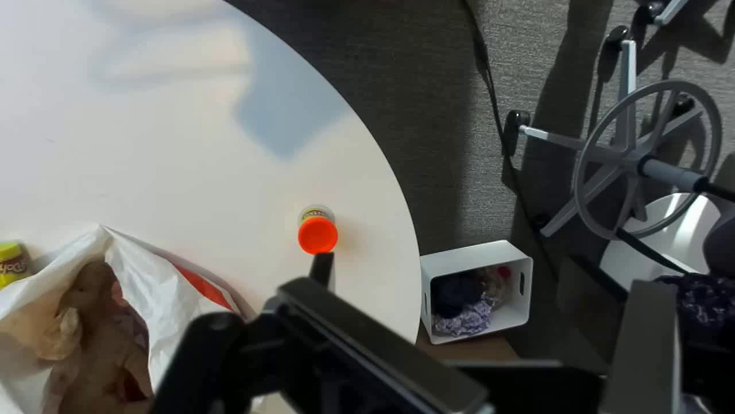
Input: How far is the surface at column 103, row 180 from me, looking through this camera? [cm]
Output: 50.9 centimetres
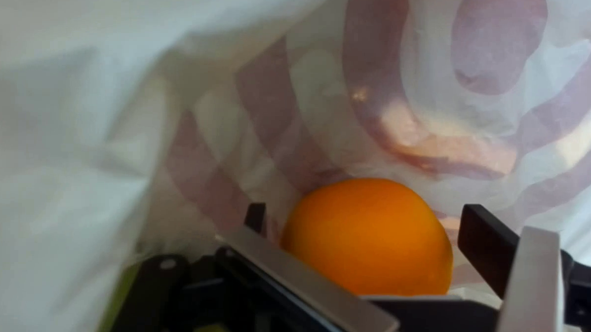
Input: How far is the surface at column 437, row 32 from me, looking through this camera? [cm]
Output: 13.9 centimetres
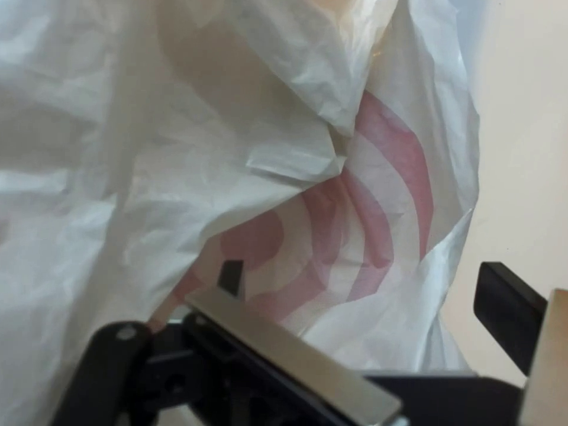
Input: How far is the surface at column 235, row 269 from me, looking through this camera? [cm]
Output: 14.5 centimetres
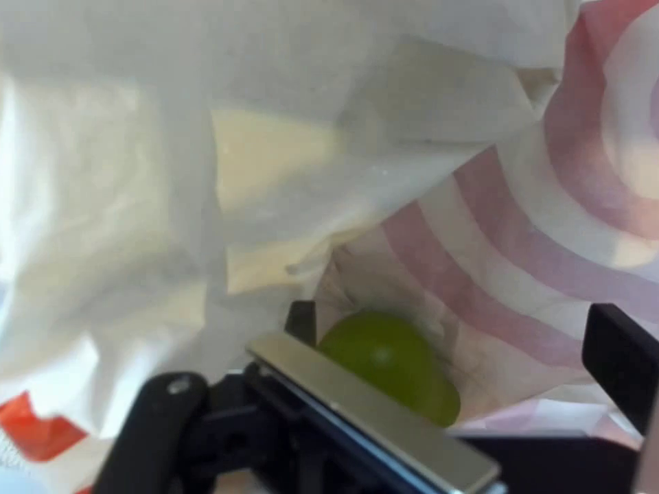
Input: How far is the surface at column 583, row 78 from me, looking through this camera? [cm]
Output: 20.5 centimetres
